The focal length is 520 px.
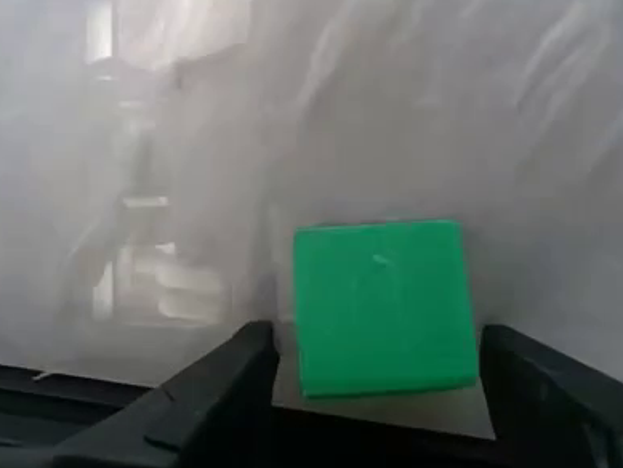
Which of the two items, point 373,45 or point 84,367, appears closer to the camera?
point 373,45

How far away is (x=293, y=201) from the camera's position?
0.092 meters

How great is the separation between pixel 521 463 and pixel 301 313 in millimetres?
45

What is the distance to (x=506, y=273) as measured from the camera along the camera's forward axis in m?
0.100

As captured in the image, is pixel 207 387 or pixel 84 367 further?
pixel 84 367

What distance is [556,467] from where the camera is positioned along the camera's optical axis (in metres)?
0.074

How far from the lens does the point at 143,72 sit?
8.2 centimetres

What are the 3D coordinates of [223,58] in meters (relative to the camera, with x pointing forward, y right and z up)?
(0.082, -0.014, 0.027)

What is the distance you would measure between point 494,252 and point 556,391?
31 mm

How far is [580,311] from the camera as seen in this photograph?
104 millimetres

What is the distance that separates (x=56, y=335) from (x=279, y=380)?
0.154 feet

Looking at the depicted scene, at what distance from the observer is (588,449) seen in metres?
0.066

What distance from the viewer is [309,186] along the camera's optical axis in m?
0.091

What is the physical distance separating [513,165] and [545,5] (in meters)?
0.025

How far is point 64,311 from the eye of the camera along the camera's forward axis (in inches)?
4.04

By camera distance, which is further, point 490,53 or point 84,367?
point 84,367

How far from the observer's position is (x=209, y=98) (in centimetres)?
8.4

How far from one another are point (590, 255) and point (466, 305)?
3.1cm

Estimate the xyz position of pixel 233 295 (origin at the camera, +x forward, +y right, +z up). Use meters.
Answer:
(0.101, -0.015, -0.012)

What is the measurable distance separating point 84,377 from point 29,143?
0.051 meters

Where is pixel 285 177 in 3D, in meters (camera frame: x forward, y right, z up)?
(0.090, -0.004, 0.010)
